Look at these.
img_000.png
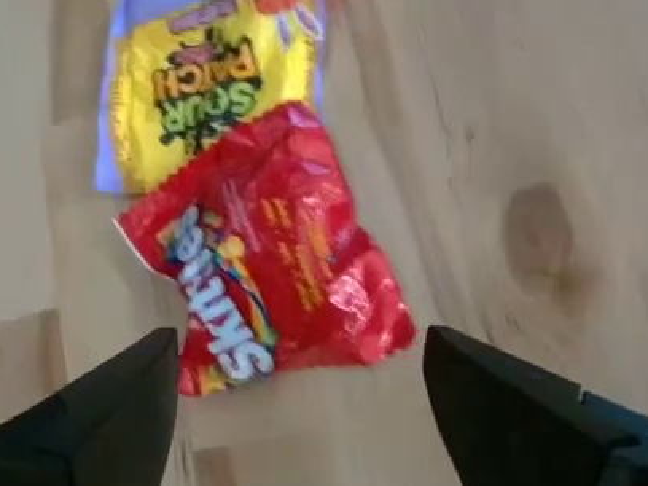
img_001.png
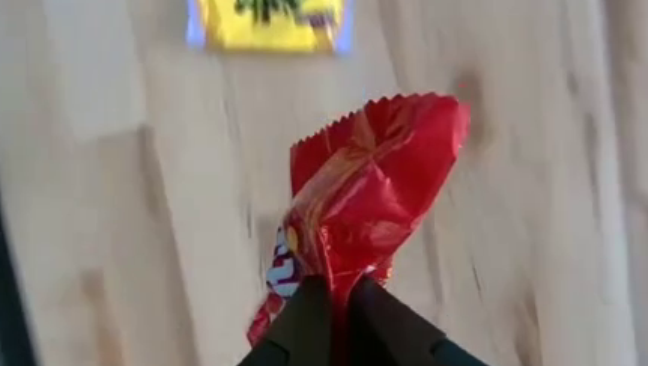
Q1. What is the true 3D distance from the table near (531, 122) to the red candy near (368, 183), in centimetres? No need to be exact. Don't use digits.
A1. Seventeen centimetres

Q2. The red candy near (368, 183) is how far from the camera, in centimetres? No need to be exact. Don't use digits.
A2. Ten centimetres

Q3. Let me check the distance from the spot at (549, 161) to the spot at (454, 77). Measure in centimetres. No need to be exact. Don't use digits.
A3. Six centimetres

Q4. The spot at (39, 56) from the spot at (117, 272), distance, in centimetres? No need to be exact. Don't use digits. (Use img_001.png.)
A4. Twelve centimetres

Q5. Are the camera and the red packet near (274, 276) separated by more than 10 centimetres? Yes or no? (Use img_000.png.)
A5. Yes

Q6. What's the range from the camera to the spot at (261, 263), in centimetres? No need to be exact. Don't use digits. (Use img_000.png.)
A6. Fourteen centimetres

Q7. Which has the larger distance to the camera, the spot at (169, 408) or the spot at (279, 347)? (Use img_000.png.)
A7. The spot at (279, 347)

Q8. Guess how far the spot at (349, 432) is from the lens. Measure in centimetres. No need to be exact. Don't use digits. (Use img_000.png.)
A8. Fifteen centimetres

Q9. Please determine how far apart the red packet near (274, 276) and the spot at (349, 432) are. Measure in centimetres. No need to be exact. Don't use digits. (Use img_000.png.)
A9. Five centimetres

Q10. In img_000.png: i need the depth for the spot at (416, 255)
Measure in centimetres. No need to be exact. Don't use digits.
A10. Fifteen centimetres

